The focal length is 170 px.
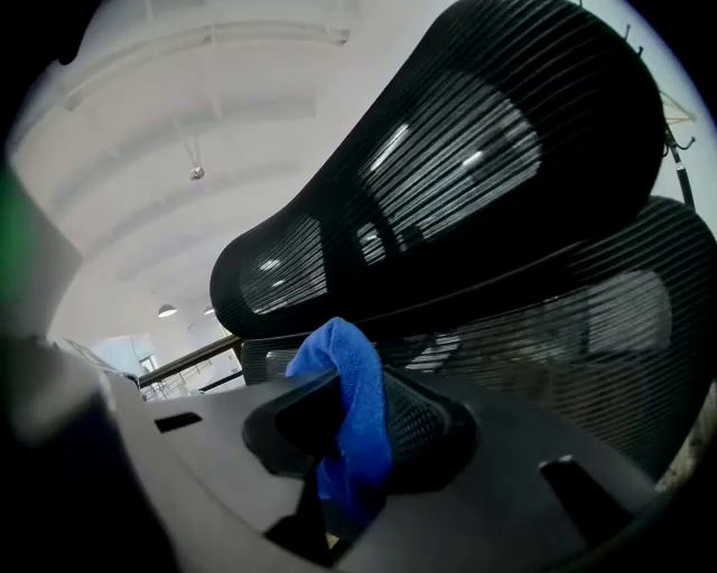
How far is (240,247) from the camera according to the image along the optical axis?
0.178m

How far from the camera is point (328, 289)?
4.72 inches

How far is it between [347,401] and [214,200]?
4091 mm

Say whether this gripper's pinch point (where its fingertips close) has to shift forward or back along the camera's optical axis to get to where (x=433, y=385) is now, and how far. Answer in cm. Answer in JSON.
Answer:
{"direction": "back", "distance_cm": 3.8}

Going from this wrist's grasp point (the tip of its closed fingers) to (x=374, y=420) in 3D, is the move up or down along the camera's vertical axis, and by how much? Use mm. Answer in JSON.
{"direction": "down", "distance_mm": 23}

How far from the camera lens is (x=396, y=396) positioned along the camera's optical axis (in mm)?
81

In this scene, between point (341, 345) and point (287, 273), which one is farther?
point (287, 273)

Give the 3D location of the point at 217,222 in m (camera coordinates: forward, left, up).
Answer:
(2.976, 3.234, 1.395)

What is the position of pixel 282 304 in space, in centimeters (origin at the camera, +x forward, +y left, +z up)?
(15.1, 7.6, -1.9)

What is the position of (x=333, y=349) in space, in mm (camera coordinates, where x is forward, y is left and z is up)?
(98, 18, -40)

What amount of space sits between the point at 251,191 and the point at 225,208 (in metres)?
0.673

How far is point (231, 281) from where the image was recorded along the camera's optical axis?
175mm

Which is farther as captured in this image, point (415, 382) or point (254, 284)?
point (254, 284)

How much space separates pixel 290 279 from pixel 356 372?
9.6 centimetres

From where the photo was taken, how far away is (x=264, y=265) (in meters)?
0.163

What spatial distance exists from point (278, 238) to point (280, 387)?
0.441 feet

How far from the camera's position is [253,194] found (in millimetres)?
2935

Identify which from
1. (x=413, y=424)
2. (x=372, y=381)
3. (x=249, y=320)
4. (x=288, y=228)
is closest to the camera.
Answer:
(x=413, y=424)

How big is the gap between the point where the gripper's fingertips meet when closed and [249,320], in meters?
0.144

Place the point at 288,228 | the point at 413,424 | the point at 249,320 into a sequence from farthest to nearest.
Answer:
the point at 249,320, the point at 288,228, the point at 413,424

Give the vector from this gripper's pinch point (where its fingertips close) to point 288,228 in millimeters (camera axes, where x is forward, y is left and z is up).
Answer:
(37, 61, 104)

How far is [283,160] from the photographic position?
2.590 meters

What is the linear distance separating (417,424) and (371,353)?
0.045 m

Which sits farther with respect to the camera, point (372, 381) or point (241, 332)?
point (241, 332)

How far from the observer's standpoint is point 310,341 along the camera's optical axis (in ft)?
0.360

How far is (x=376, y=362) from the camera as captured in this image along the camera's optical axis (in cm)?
9.5

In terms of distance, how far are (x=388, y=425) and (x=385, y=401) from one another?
0.052 feet
